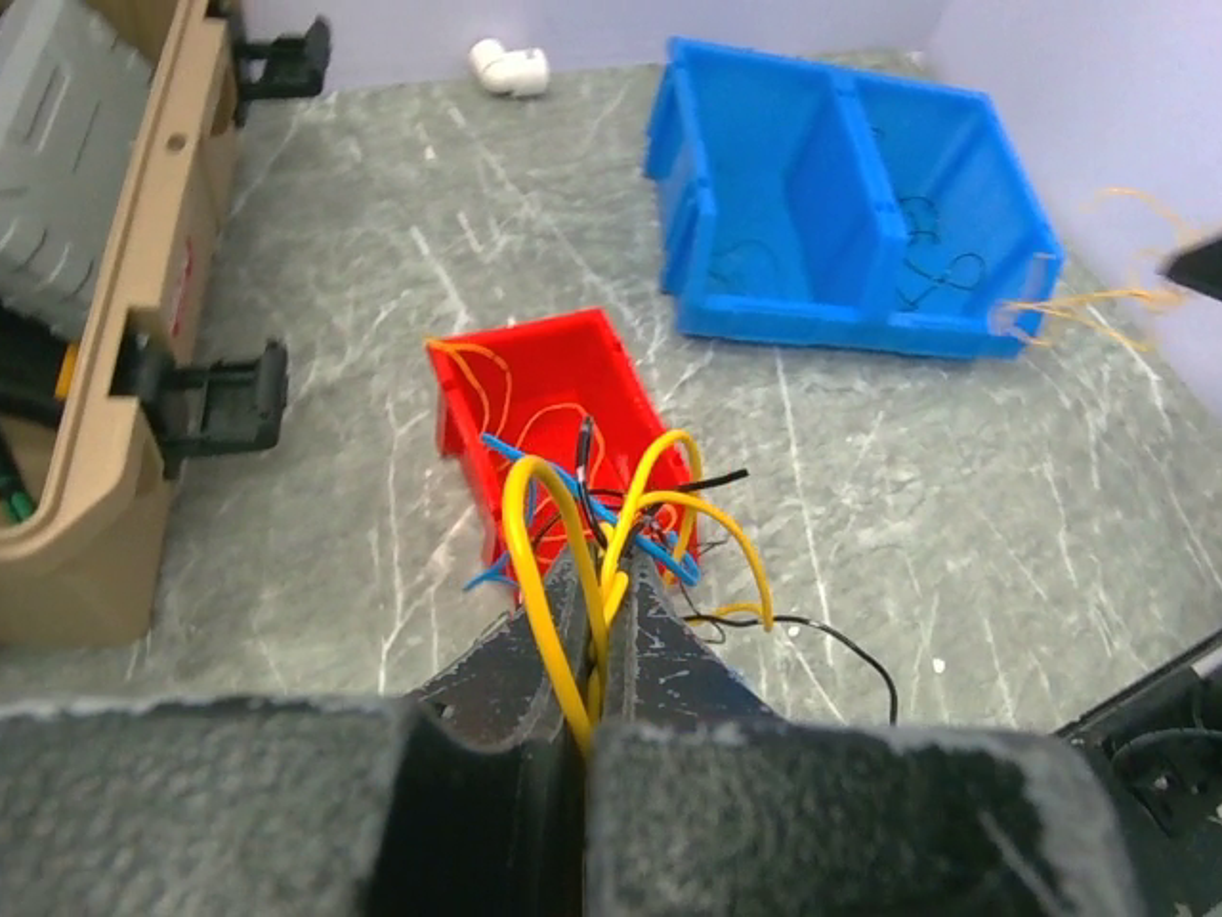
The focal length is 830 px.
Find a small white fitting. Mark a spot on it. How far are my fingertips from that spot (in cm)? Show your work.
Where the fingertips would meet: pixel (615, 560), depth ≈ 14.9 cm
Small white fitting: pixel (512, 71), depth ≈ 72.8 cm
Ahead = object depth − fingertip depth = 72.8 − 14.9 = 57.9 cm
Right of the fingertips ≈ -11.5 cm
Down from the fingertips ≈ -36.5 cm
Straight-line distance = √(ahead² + right² + down²) = √(57.9² + (-11.5)² + (-36.5)²) = 69.4 cm
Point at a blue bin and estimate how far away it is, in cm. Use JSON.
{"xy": [856, 228], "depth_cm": 64.5}
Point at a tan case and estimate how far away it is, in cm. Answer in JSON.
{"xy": [58, 562], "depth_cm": 30.9}
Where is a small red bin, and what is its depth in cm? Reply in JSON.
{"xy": [564, 377], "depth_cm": 57.8}
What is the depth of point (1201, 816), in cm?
54.7
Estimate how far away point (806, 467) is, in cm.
62.1
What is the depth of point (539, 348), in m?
0.54
